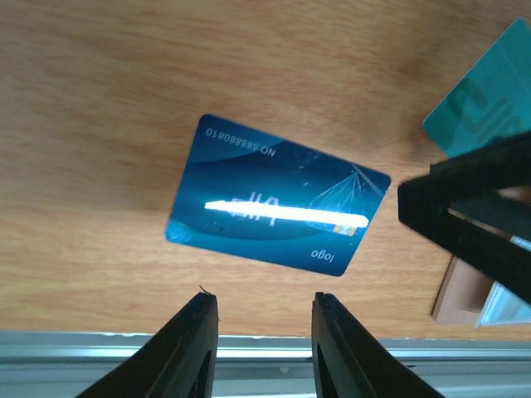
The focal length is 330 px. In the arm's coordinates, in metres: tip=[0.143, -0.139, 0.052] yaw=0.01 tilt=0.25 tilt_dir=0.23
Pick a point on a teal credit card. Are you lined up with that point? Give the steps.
Teal credit card: pixel (262, 196)
Where the gripper would land: (239, 235)
Offset right in the image ≈ 0.009 m
Offset up in the image ≈ 0.017 m
Image right, in the arm's axes = (cos(yaw), sin(yaw)) = (cos(0.01), sin(0.01)) = (1.000, 0.010)
Image up, in the arm's axes = (-sin(yaw), cos(yaw)) = (-0.010, 1.000)
Move = offset right × image right + offset up × image up = 0.009 × (1.000, 0.010) + 0.017 × (-0.010, 1.000) = (0.009, 0.017) m
New position = tip + move = (0.143, -0.139) + (0.009, 0.017) = (0.152, -0.122) m
Distance to move = √(0.009² + 0.017²) = 0.019 m
Lined up (within 0.02 m)? 0.019 < 0.02, so yes
